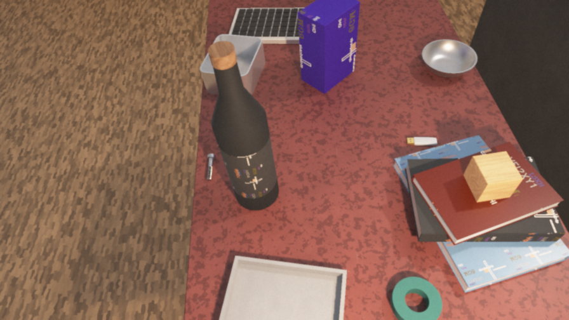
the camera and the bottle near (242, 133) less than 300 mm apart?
Nope
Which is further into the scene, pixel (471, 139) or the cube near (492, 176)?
Pixel (471, 139)
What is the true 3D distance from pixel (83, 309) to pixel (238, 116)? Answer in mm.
1382 mm
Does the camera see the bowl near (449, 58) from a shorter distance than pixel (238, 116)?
Nope
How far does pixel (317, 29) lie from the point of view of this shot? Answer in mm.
699 mm
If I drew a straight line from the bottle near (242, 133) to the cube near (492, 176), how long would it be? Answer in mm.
342 mm
